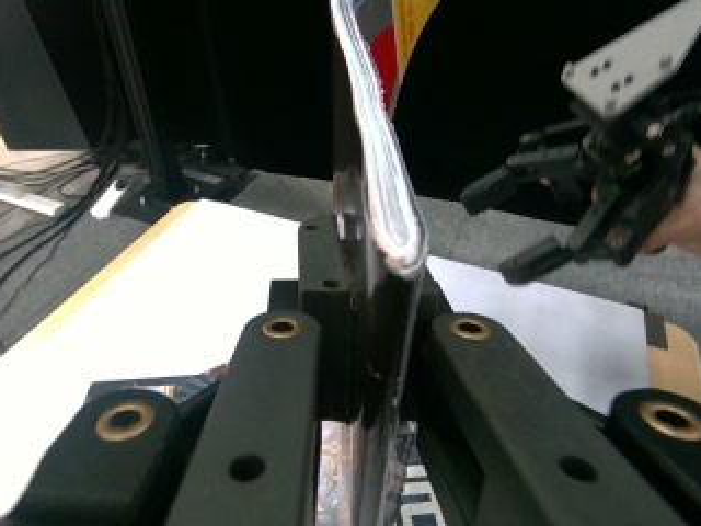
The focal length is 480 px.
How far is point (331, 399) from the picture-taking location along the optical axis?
0.09m

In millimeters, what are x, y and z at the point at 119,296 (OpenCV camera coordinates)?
(-235, 34, 465)

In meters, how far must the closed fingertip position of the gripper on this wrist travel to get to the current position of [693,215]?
0.29

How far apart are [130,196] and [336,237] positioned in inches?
73.78

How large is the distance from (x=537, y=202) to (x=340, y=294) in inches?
52.50

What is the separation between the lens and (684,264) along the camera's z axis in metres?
1.55

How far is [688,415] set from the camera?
0.06 meters

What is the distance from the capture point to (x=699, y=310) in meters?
1.40

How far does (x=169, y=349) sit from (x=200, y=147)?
1726 mm

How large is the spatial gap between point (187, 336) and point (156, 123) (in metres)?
1.32

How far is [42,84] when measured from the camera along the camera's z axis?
153.4 centimetres

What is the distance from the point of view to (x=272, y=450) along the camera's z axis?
0.168 ft

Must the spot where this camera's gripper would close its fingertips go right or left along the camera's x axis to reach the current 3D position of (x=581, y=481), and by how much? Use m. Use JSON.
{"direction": "right", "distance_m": 0.023}

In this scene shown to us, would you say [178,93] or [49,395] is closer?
[49,395]

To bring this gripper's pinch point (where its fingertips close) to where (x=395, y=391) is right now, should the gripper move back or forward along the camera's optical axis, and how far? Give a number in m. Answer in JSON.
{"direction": "back", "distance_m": 0.040}

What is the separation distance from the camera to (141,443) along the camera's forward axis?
0.173ft

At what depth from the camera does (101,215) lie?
5.491 feet

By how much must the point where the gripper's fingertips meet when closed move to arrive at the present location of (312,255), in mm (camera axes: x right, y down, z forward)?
(-9, -9, -17)

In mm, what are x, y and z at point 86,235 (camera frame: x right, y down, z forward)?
(-926, -96, 1597)

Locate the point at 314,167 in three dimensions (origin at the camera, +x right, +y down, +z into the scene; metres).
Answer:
(-0.122, -0.313, 1.558)

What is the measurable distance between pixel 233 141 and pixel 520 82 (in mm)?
959

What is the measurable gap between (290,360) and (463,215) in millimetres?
1693

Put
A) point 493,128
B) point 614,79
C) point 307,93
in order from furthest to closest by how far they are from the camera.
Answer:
point 307,93 → point 493,128 → point 614,79

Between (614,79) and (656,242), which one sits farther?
(656,242)

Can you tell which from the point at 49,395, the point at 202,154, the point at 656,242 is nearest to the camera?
the point at 656,242

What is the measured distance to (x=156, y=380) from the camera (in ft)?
1.17
